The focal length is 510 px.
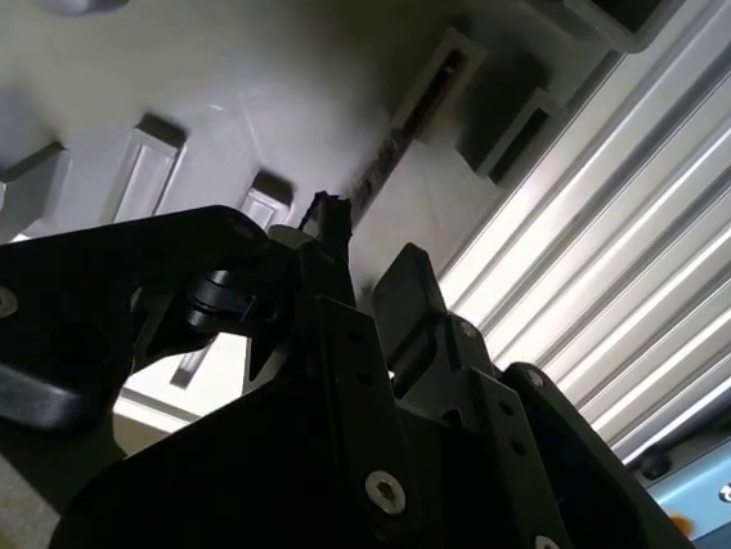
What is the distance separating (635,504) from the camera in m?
0.09

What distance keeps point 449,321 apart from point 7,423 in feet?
0.29

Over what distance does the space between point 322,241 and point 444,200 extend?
0.10 metres

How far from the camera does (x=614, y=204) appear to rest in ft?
0.74

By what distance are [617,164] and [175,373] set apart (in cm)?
23.3

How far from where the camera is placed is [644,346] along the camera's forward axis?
10.55 inches

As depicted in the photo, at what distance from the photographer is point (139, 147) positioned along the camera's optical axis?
18.7 cm

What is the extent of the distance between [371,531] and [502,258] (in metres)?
0.19

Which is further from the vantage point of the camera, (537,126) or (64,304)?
(537,126)

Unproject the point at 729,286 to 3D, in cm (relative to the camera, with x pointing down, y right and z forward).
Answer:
(0.6, 17.6, 25.0)

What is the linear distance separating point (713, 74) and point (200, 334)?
0.698ft

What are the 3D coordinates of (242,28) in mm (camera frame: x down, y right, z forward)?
(-85, -43, 174)

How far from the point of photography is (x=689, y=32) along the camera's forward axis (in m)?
0.19

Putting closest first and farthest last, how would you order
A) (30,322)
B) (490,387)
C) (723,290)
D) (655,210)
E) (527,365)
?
(30,322), (490,387), (527,365), (655,210), (723,290)

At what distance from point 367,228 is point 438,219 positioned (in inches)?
1.18

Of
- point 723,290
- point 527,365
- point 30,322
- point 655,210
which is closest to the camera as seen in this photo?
point 30,322

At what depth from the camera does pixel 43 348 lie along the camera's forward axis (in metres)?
0.06

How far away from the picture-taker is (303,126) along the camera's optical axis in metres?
0.19

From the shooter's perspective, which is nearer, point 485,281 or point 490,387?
point 490,387

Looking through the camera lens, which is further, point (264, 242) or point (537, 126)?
point (537, 126)

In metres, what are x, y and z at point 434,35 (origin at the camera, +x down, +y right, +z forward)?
(-0.085, 0.024, 0.180)

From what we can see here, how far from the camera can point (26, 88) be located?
180 millimetres

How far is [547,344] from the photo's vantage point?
26.5 centimetres
